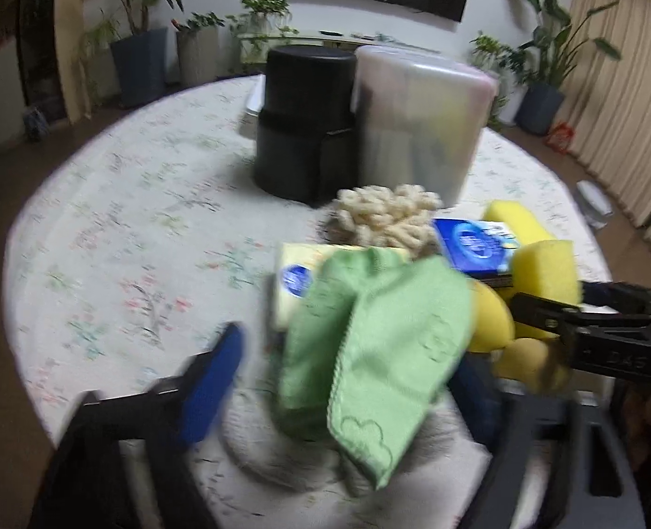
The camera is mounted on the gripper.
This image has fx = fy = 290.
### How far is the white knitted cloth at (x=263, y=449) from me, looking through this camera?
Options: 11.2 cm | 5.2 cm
11.2 cm

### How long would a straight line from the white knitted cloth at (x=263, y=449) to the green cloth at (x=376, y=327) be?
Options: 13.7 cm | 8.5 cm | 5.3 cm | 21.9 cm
8.5 cm

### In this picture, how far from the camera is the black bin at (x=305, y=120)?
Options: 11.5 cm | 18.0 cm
18.0 cm

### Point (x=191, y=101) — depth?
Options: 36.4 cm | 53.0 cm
36.4 cm

